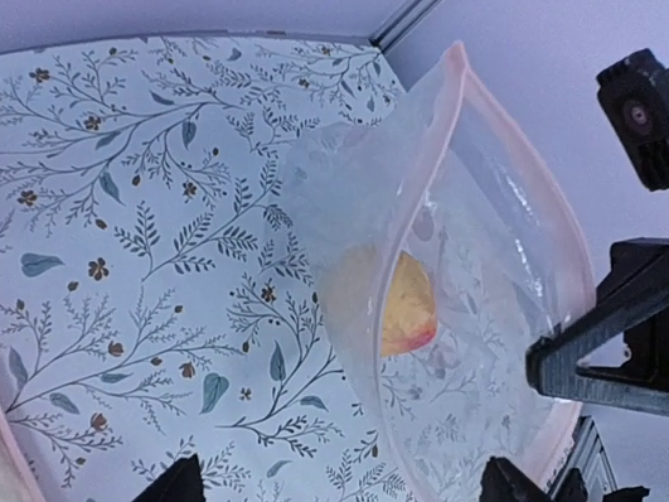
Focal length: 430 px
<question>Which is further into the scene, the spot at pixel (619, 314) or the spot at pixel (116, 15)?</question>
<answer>The spot at pixel (116, 15) is further away.</answer>
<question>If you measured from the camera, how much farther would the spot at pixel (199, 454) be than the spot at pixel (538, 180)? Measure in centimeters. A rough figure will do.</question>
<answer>About 16 centimeters further away.</answer>
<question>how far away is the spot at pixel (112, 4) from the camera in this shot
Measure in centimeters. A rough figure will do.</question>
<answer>I'd say 34 centimeters.</answer>
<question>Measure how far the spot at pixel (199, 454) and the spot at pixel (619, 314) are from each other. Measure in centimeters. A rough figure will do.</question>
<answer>The distance is about 28 centimeters.</answer>
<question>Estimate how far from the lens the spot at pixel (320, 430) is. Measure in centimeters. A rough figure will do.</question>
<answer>34 centimeters from the camera.</answer>
